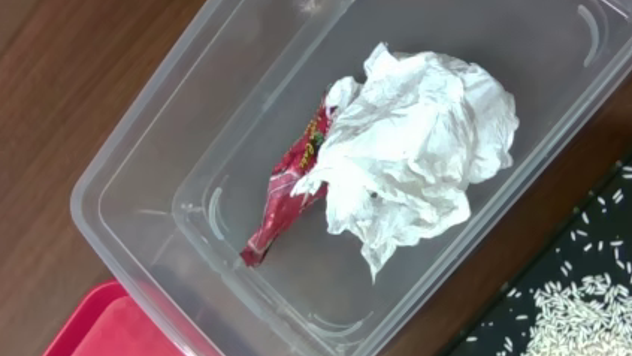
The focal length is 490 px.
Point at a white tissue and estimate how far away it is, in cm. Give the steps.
Pixel: (417, 144)
Edge pixels: (327, 221), (485, 72)
Size in the image = sqrt((485 - 327)**2 + (221 - 72)**2) = 217 px
True size ~ 13.1 cm
Distance = focal length * true size / size in the image = 490 * 13.1 / 217 = 29.6 cm
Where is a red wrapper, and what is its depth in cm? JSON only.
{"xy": [287, 205], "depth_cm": 32.8}
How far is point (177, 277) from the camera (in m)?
0.364
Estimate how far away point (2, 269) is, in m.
0.417
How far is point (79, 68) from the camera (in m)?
0.409
